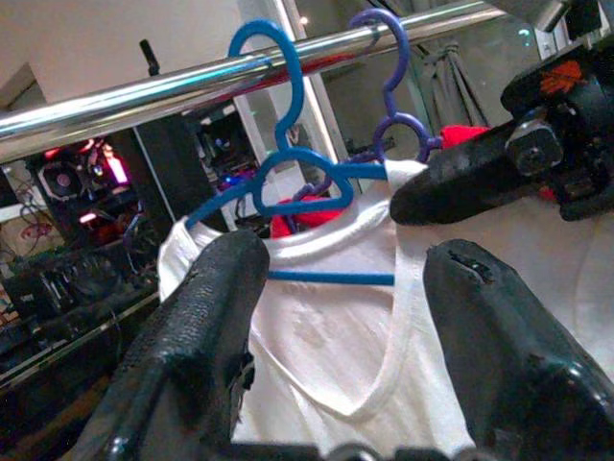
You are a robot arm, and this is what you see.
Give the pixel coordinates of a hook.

x=296, y=88

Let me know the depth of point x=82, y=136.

Somewhere near 20.1 centimetres.

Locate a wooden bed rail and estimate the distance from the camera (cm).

I'd need a view that shows the wooden bed rail, and this one doesn't.

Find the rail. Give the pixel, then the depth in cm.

x=134, y=95, 20.9 centimetres

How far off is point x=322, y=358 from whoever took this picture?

28.3 centimetres or so.

